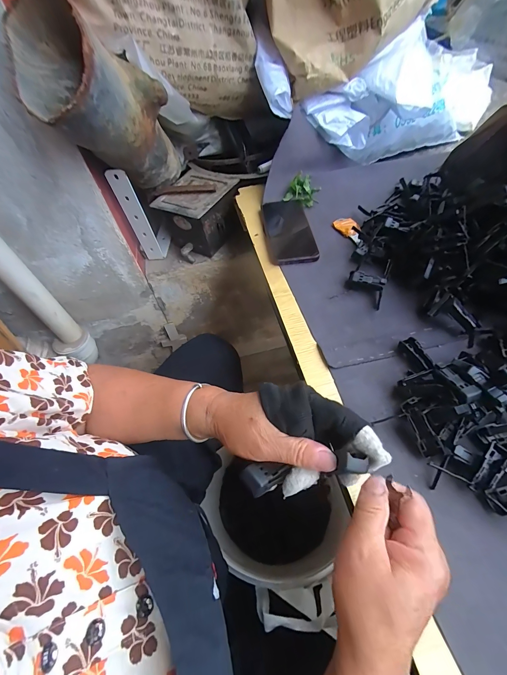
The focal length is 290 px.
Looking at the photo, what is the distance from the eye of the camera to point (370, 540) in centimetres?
19.7

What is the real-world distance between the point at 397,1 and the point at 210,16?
0.303 m

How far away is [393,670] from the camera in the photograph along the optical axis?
0.559ft

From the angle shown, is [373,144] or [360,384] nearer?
[360,384]

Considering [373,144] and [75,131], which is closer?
[75,131]

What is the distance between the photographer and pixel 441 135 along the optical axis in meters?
0.819

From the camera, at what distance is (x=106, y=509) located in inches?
8.46

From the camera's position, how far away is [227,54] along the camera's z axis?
20.00 inches

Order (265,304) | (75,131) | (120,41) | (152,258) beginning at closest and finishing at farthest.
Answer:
(75,131), (120,41), (152,258), (265,304)

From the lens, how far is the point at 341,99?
1.994 ft

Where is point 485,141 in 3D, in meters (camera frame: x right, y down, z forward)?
(0.336, -0.284, 0.451)

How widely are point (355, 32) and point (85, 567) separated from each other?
2.652ft

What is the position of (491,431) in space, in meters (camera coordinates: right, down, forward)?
(0.239, 0.096, 0.300)

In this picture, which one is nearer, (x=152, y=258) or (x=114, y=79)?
(x=114, y=79)

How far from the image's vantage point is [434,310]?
1.258ft

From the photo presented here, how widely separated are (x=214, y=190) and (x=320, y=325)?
369 mm

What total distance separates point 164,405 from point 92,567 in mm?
138

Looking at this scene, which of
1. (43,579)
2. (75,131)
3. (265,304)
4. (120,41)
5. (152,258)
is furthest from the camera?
(265,304)

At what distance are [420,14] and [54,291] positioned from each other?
0.931 metres

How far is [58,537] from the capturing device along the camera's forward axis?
18.3cm

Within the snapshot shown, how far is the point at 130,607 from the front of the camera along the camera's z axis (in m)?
0.196

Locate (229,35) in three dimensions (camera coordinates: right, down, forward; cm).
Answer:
(-4.0, -49.0, 49.3)

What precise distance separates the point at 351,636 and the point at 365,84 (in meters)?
0.820
